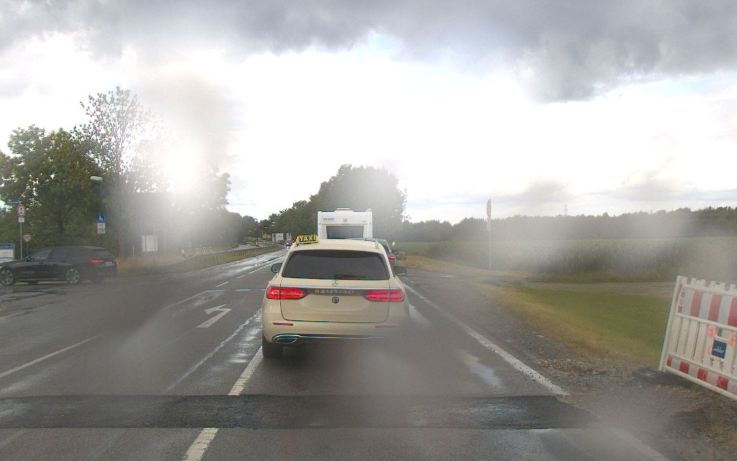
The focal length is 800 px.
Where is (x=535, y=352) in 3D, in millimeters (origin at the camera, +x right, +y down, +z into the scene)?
(2400, 1678, 11608)

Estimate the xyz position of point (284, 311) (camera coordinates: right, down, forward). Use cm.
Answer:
(-97, 87, 913)

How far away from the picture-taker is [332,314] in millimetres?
9105

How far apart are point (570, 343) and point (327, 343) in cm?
468

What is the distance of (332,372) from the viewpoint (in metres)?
9.11

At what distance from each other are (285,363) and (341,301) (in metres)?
0.98

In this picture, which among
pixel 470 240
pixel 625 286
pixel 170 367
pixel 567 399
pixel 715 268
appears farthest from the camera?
pixel 470 240

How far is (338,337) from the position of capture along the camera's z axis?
9.02m

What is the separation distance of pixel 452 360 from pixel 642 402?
10.1 feet

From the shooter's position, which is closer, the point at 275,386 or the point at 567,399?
the point at 567,399

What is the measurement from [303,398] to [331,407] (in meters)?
0.33

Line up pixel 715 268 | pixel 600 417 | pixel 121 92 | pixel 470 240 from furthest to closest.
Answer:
pixel 470 240
pixel 121 92
pixel 715 268
pixel 600 417

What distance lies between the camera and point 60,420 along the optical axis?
268 inches

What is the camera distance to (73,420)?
6812 millimetres

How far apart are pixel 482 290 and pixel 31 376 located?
17.7m

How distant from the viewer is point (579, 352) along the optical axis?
1143cm

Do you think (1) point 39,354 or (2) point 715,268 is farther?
(2) point 715,268

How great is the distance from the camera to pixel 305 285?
30.0ft

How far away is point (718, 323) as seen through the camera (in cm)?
783

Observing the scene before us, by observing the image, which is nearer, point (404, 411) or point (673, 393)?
point (673, 393)

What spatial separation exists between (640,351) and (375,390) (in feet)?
17.4

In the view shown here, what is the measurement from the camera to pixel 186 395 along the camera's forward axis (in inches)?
310

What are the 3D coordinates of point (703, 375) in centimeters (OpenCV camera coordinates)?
(327, 135, 792)
